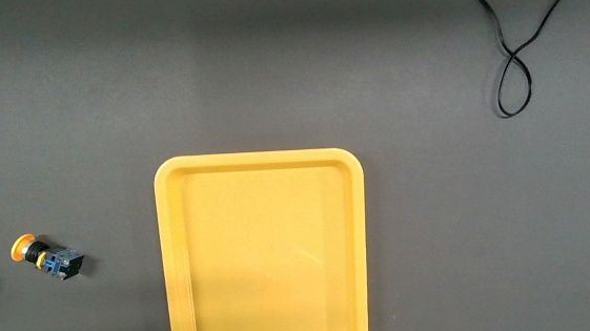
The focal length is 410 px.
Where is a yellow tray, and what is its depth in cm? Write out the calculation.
Location: (262, 271)
Edges: (165, 278), (367, 270)
Span in the image = √((367 - 165)² + (278 - 270)²) = 202 px
Real span ≈ 26.5 cm
Depth = focal length × real span / span in the image = 410 × 26.5 / 202 = 53.8 cm
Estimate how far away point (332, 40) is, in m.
0.508
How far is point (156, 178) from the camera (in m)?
0.511
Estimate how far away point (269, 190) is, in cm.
54.0
